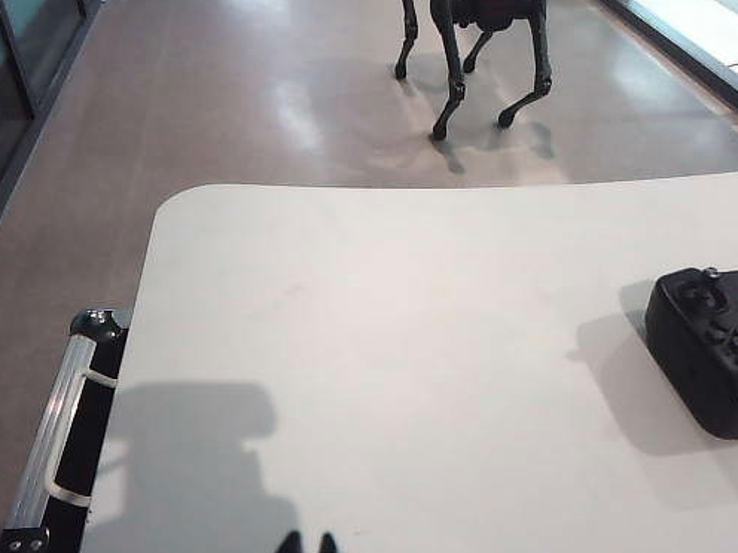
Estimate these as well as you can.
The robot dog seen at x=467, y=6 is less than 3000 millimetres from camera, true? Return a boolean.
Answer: True
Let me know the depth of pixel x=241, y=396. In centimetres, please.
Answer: Roughly 38.1 centimetres.
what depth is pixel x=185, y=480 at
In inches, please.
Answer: Roughly 13.3 inches.
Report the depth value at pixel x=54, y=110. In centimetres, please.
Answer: Roughly 220.4 centimetres.
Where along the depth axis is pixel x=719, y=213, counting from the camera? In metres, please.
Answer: Roughly 0.534 metres.
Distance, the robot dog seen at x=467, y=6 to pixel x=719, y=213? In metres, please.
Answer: Roughly 1.437 metres.
